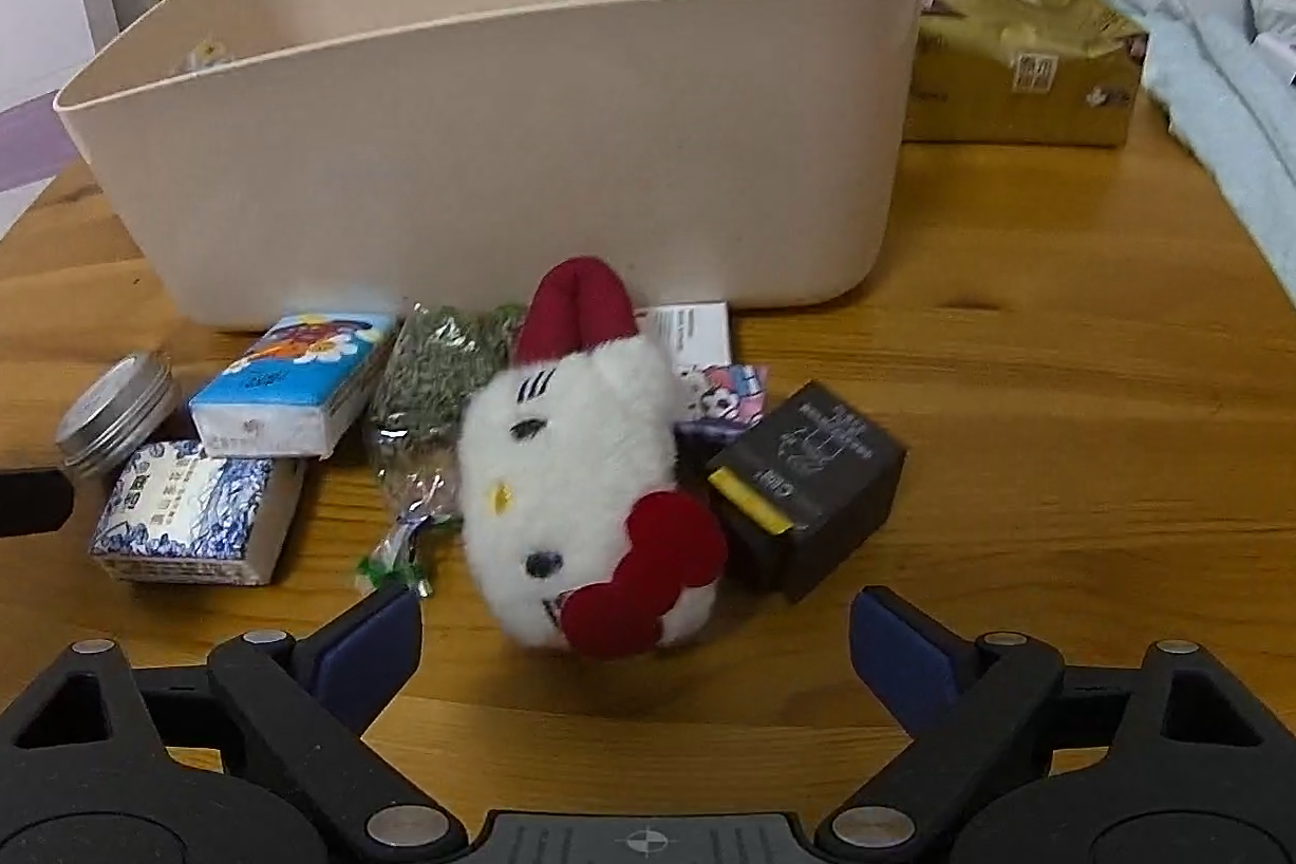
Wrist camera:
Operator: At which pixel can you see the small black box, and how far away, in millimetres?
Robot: (807, 481), 180 mm
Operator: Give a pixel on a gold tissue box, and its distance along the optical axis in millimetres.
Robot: (1024, 85), 293 mm
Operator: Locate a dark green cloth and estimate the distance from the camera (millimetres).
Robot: no dark green cloth visible
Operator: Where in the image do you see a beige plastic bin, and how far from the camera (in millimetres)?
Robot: (495, 127), 192 mm
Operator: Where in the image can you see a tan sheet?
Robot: not in view
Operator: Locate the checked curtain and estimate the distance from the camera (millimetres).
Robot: not visible
